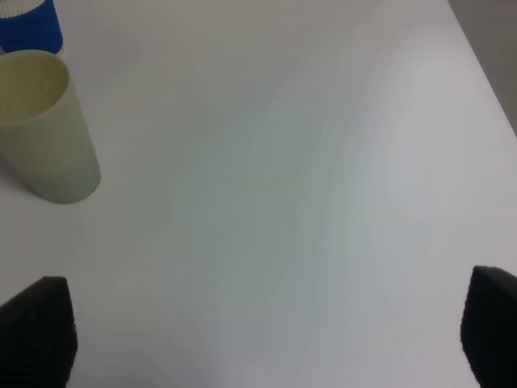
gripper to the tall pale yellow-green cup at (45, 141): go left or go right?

Left

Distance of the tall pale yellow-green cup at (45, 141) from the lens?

330 millimeters

